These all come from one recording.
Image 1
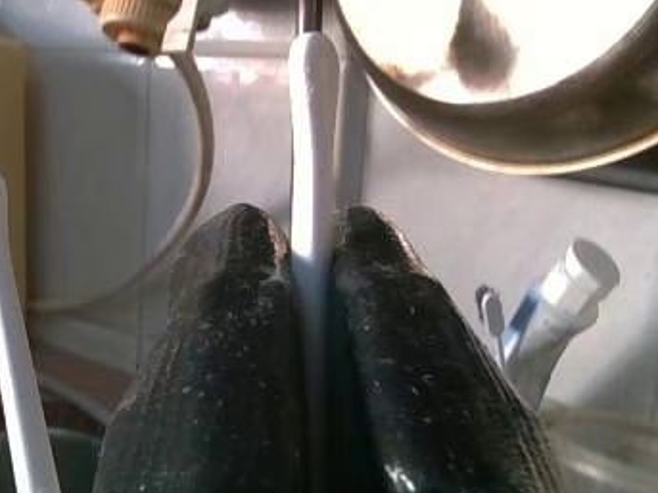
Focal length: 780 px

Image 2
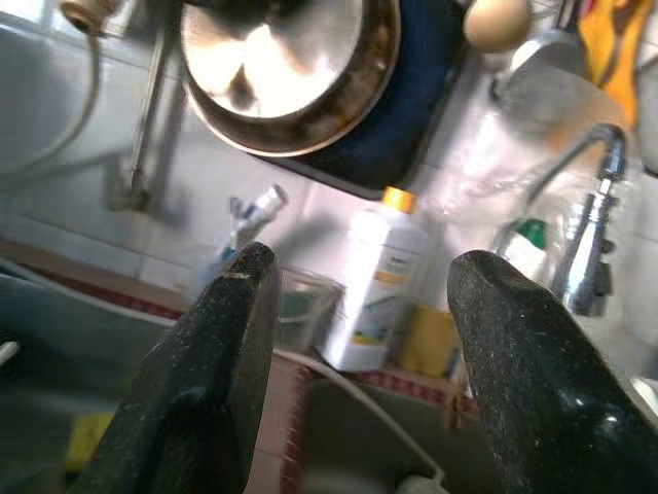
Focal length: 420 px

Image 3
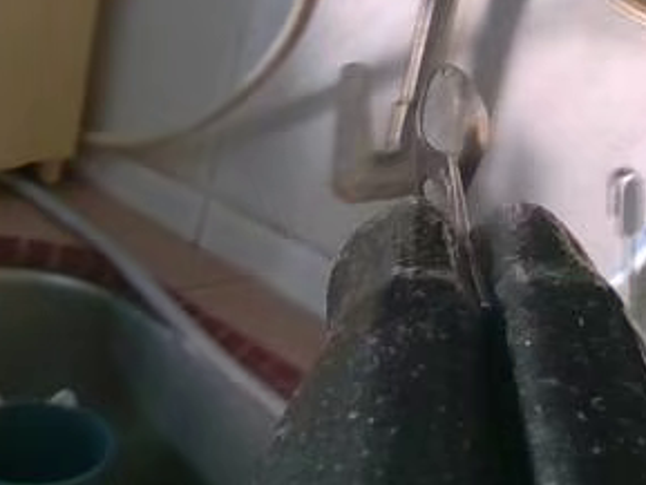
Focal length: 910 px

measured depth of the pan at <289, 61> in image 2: 46.5 cm
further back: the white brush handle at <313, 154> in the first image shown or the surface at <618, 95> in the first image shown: the surface at <618, 95> in the first image shown
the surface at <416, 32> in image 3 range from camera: 46.7 cm
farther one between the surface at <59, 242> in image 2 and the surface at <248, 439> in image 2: the surface at <59, 242> in image 2
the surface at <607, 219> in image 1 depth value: 46.3 cm
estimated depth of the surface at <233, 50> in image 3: 59.4 cm
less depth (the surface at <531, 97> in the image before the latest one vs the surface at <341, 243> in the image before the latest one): the surface at <531, 97> in the image before the latest one
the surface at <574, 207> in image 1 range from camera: 47.0 cm
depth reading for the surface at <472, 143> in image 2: 57.0 cm
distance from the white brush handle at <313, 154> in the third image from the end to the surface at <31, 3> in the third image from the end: 66.6 cm
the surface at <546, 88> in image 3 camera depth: 45.3 cm
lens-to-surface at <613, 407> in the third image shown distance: 6.1 cm
